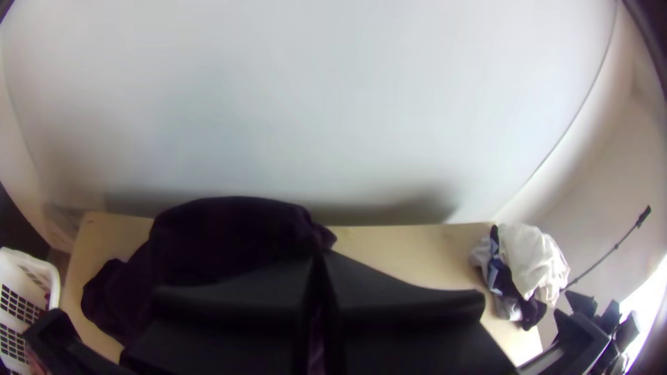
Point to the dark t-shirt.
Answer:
(221, 232)

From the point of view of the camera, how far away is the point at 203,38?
0.281 meters

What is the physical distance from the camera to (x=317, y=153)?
0.508 metres

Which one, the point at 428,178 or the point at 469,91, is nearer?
the point at 469,91

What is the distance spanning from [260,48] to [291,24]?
0.060 metres

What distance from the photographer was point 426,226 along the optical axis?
0.591 metres

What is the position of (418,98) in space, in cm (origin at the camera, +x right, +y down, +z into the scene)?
(20.7, -19.0, 42.9)

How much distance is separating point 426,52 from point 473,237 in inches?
21.50

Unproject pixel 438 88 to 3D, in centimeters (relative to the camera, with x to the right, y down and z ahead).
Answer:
(24.9, -21.2, 41.3)

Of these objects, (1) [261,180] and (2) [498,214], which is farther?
(2) [498,214]

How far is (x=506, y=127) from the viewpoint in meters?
0.516

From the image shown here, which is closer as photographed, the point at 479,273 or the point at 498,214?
the point at 479,273

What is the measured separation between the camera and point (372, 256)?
1.614ft

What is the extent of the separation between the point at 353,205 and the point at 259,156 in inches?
12.18

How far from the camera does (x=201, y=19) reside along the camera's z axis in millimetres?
256

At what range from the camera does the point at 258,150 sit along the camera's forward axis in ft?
1.550

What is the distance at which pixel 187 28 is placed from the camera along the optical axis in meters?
0.259

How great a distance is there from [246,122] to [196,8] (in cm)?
23.1
